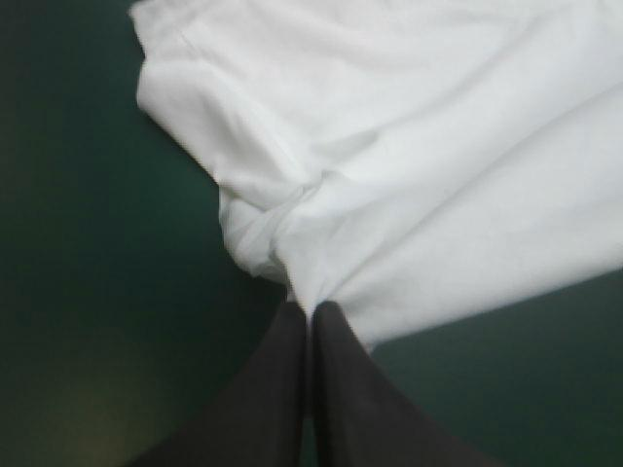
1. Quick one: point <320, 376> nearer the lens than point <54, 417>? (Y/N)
Y
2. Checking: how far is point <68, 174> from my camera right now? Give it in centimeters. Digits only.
29.0
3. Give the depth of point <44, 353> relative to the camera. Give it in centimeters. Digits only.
26.9
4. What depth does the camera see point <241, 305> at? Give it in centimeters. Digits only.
27.7
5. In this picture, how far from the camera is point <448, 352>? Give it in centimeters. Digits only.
27.3
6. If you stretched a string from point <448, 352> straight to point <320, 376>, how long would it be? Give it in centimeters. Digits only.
20.3
